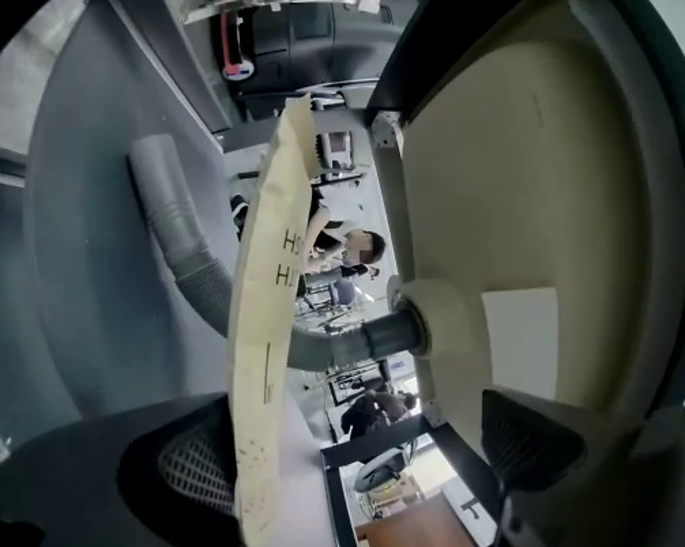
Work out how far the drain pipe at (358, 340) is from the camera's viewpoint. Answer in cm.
About 18.7 centimetres.
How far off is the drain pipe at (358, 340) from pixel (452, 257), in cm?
It comes to 13.0 centimetres.
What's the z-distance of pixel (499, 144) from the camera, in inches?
4.6 inches, roughly.
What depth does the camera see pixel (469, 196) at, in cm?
About 16.0 centimetres.
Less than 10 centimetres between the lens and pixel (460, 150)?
Nope
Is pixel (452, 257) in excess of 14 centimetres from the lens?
Yep
